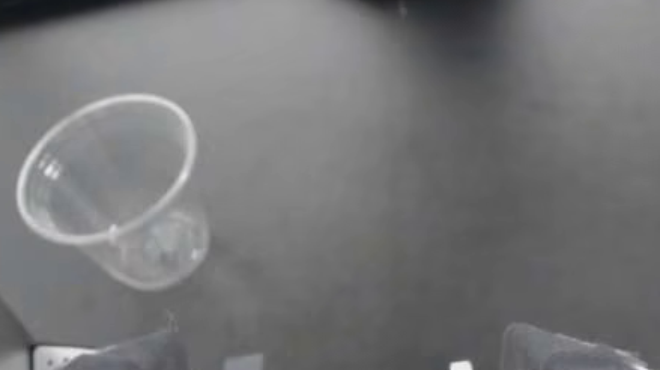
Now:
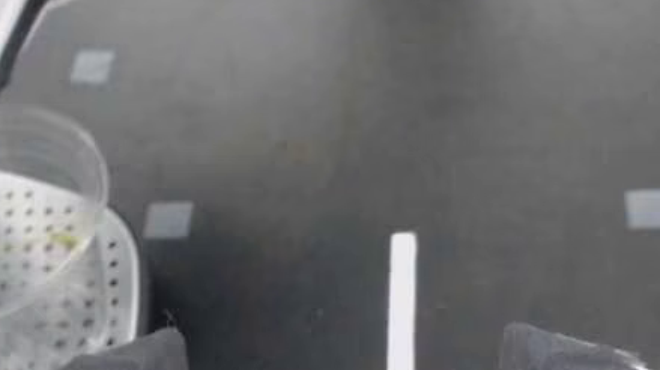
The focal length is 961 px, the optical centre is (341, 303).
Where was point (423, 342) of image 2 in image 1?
out of view
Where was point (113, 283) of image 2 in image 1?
out of view
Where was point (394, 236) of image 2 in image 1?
[452, 366]
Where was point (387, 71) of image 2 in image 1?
[427, 208]
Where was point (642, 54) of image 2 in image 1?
out of view
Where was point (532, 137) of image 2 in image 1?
[571, 255]
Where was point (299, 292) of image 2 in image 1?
out of view
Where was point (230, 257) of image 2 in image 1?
out of view
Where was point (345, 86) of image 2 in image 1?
[390, 227]
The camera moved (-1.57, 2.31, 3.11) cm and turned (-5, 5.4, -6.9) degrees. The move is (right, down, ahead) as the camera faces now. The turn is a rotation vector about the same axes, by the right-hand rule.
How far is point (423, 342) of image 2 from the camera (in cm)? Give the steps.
Same point in image 1: out of view, so can't triangulate
Depth by eye ≈ 39.8 cm
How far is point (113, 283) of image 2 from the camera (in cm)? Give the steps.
Same point in image 1: out of view, so can't triangulate
Depth by eye ≈ 39.5 cm
